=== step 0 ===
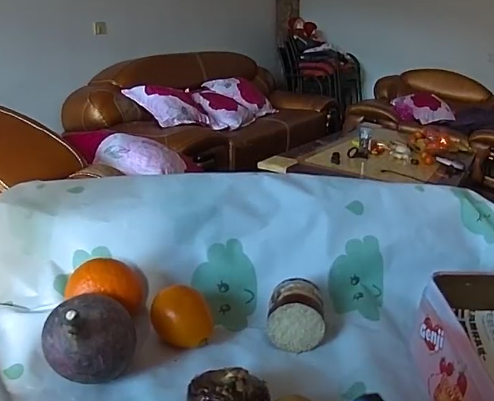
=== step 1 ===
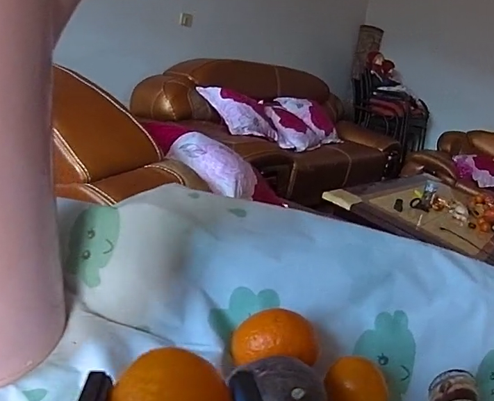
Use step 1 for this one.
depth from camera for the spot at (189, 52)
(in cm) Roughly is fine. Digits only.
279
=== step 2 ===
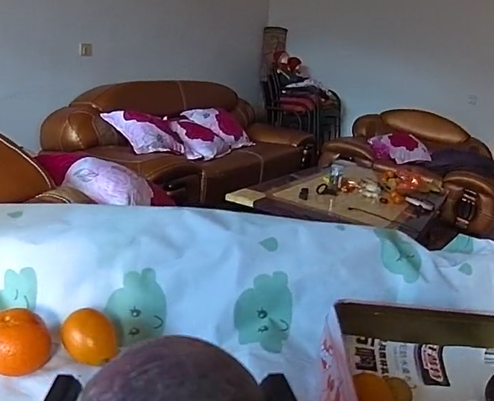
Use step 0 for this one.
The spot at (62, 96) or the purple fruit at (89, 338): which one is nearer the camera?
purple fruit at (89, 338)
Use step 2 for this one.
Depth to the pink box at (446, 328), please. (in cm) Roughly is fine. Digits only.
28
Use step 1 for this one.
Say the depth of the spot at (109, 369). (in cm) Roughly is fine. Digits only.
20
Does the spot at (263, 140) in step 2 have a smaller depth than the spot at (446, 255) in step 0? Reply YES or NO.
NO
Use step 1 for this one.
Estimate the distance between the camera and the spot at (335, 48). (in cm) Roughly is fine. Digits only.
412
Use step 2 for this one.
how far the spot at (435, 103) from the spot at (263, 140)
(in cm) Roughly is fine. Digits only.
193
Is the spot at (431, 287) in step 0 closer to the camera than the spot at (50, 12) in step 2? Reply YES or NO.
YES
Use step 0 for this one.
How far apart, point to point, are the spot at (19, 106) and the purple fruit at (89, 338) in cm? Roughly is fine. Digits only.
246
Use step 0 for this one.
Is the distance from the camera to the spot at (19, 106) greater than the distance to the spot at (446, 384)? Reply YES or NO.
YES
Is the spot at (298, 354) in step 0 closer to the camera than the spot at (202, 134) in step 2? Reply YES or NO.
YES
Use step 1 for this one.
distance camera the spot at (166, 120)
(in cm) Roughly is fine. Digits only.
240
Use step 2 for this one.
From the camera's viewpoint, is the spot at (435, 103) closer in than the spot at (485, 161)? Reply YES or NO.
NO
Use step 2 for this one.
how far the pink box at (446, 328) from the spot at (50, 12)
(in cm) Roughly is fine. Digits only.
280
